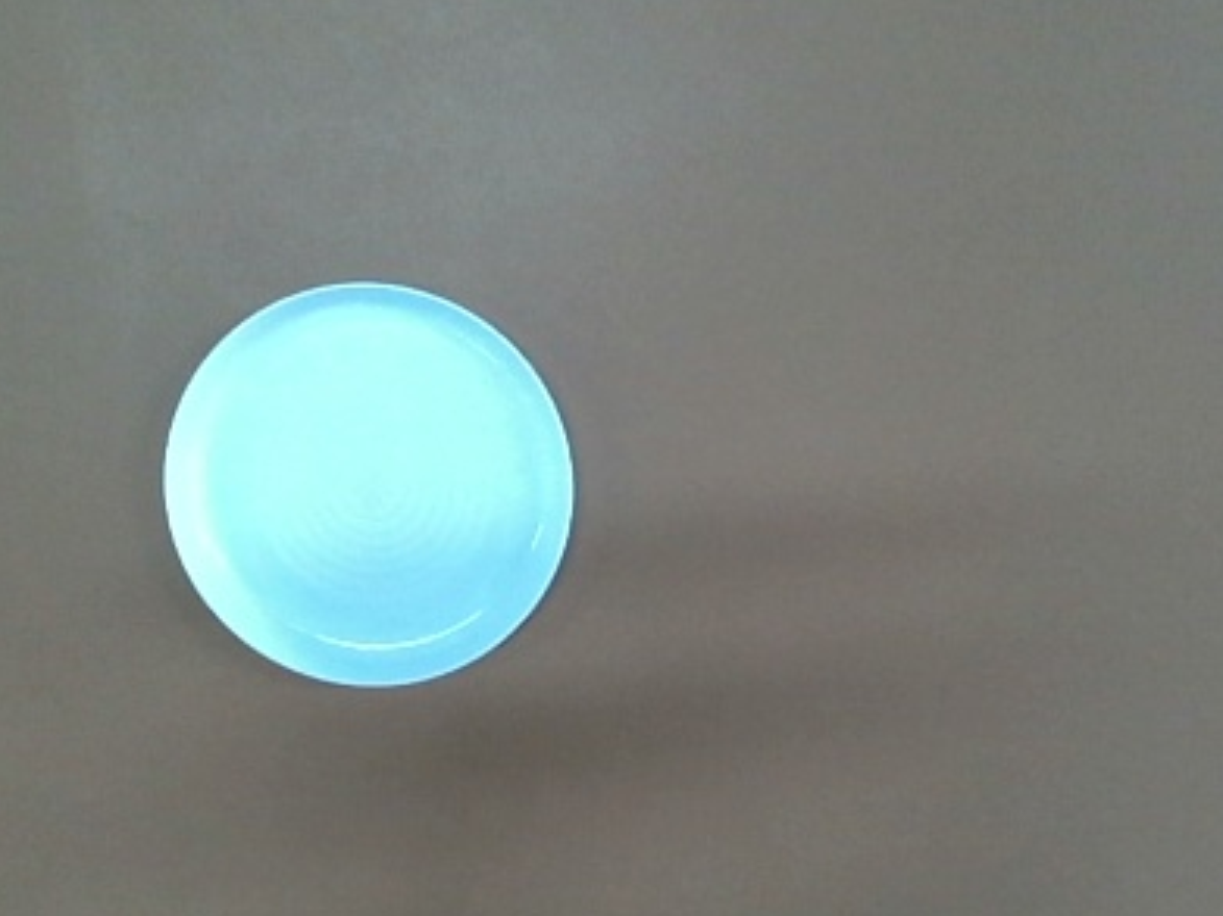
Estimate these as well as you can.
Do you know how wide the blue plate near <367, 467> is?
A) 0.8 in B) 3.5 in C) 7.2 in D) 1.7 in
C)
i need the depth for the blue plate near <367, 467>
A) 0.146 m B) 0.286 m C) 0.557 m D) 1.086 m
C)
